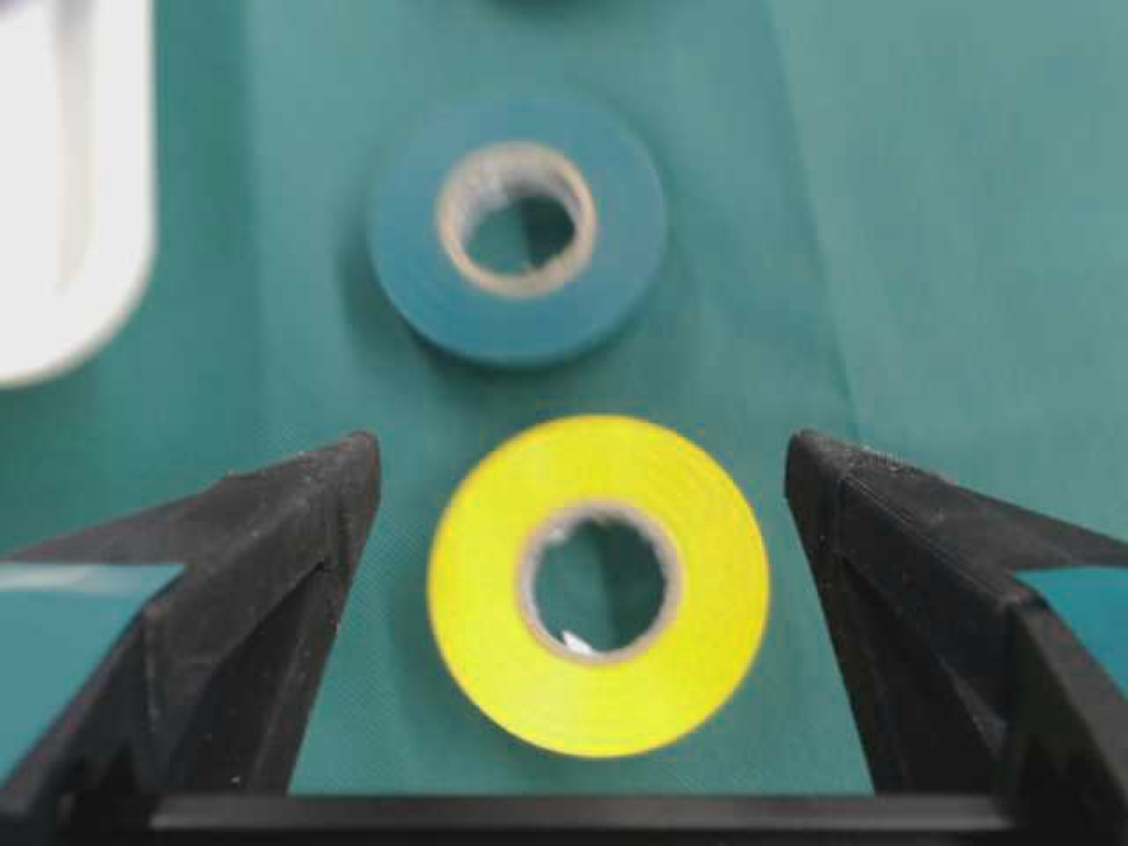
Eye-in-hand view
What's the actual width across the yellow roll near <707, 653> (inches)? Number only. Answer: 2.9
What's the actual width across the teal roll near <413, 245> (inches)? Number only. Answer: 2.8
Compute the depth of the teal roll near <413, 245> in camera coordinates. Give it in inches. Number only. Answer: 10.6
